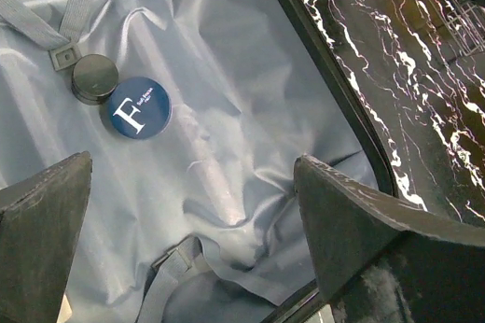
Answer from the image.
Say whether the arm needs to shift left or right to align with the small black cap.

Left.

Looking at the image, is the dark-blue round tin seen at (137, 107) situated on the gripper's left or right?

Left.

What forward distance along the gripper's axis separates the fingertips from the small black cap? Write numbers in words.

Eighteen centimetres.

